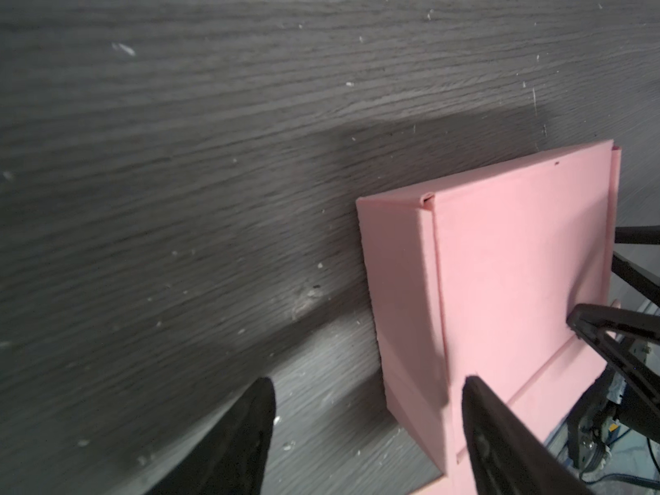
What's the distance from my viewpoint to pixel [347, 198] (centimeters)? -> 11.4
What's the distance from my viewpoint to pixel [284, 337] (centimeters)? -> 11.2
What's the distance from my viewpoint to pixel [599, 69] (centimeters)? -> 19.1
